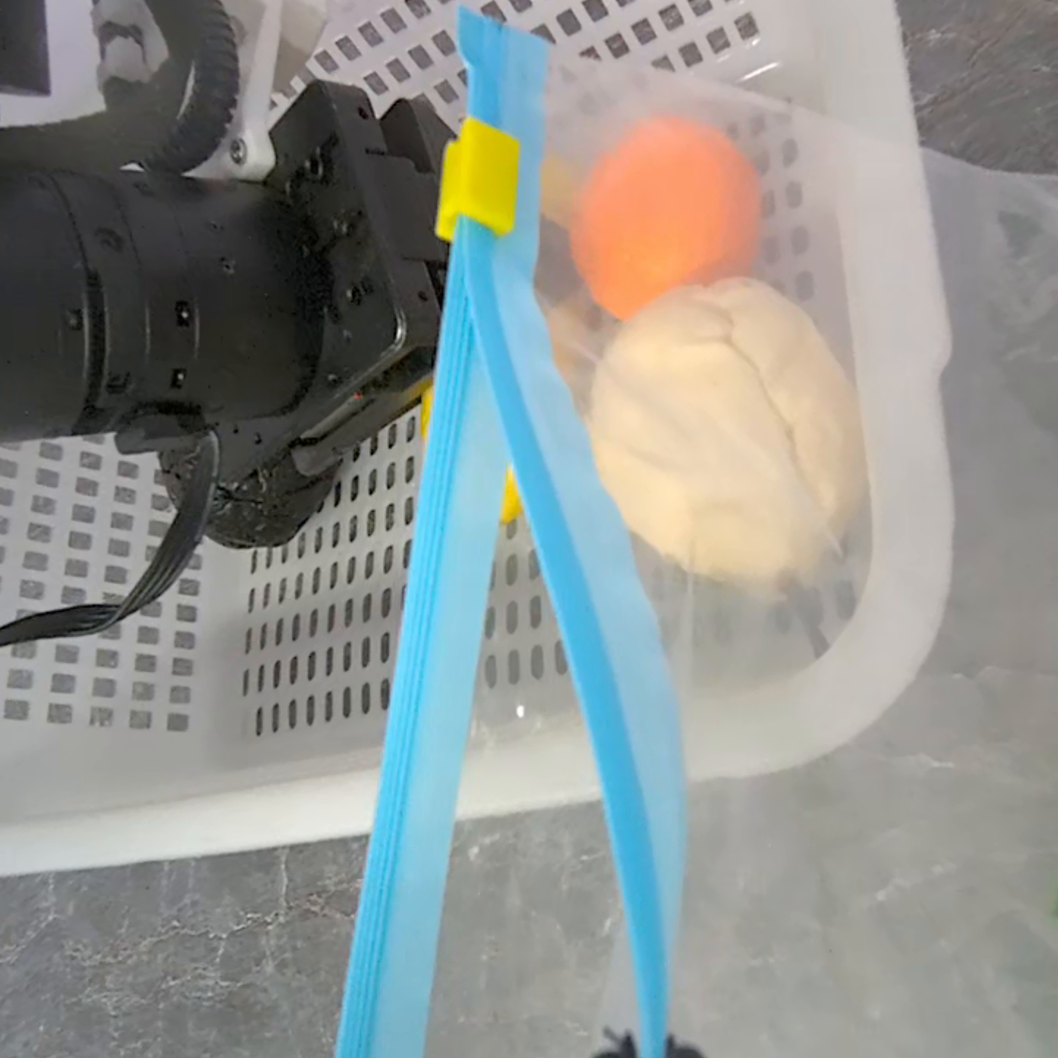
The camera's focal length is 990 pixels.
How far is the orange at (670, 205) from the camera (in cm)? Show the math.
Real span ~ 5.8 cm
Edges: (572, 244), (755, 173)
Apparent span = sqrt((755 - 572)**2 + (244 - 173)**2) = 196 px
Depth = focal length * real span / apparent span = 990 * 5.8 / 196 = 29.3 cm
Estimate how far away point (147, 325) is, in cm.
20.2
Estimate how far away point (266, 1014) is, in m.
0.356
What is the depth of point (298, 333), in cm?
23.1
